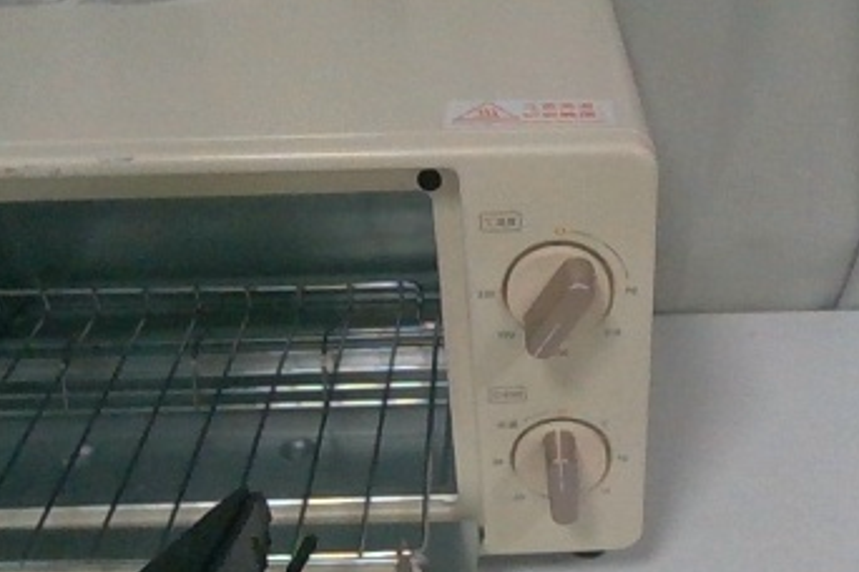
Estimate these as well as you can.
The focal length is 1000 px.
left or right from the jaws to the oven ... left
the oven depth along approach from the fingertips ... 352 mm
